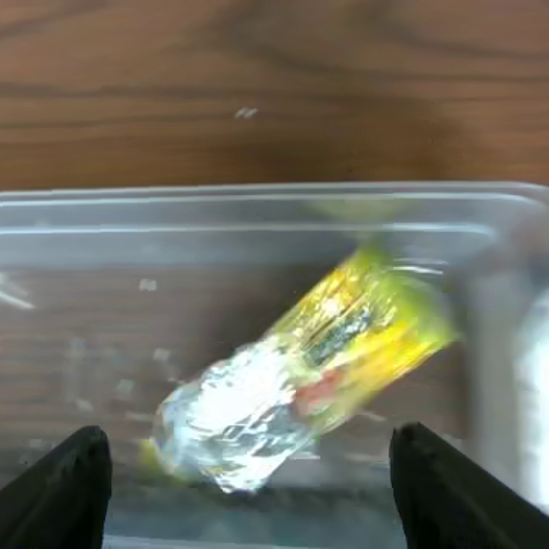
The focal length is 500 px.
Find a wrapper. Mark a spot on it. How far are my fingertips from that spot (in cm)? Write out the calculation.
Where the fingertips would meet: at (245, 450), depth ≈ 9.5 cm
Wrapper: at (307, 374), depth ≈ 20.9 cm
Forward = object depth − fingertip depth = 20.9 − 9.5 = 11.4 cm
Right of the fingertips ≈ 2.5 cm
Down from the fingertips ≈ 0.8 cm
Total distance = √(forward² + right² + down²) = √(11.4² + 2.5² + 0.8²) = 11.7 cm
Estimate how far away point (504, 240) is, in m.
0.177
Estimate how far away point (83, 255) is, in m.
0.278
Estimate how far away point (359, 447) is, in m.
0.242
